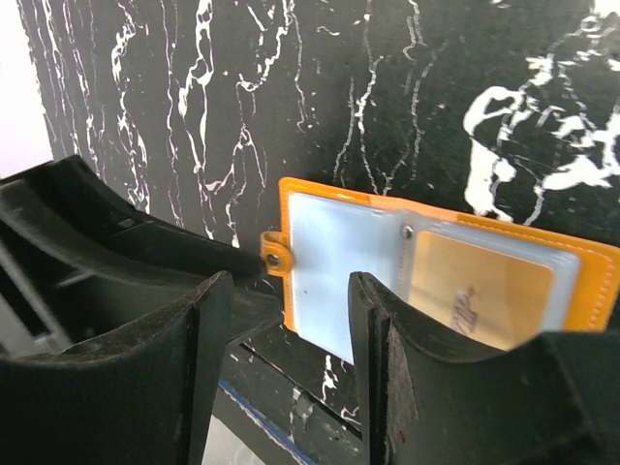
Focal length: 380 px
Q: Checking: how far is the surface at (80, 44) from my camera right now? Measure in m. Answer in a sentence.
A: The estimated depth of the surface at (80, 44) from the camera is 0.367 metres.
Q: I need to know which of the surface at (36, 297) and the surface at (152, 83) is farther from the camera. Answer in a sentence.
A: Of the pair the surface at (36, 297) and the surface at (152, 83), the one farther out is the surface at (152, 83).
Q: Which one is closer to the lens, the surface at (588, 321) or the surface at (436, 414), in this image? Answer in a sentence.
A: Between the surface at (436, 414) and the surface at (588, 321), the nearer to the camera turns out to be the surface at (436, 414).
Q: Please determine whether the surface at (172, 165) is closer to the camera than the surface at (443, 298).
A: no
